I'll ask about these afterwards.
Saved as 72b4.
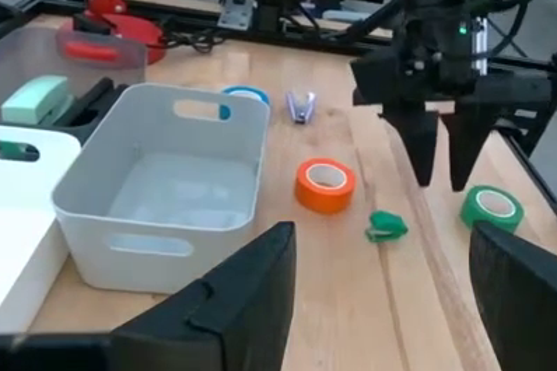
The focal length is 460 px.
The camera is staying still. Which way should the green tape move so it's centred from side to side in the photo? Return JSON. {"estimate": "left"}
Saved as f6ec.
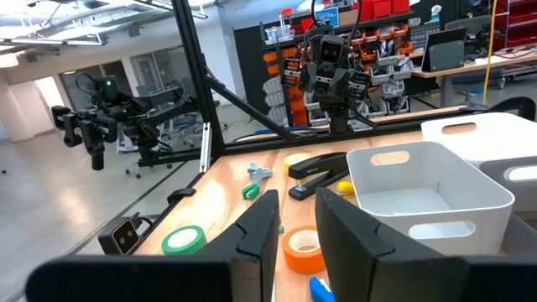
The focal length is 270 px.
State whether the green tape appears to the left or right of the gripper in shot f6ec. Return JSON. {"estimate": "left"}
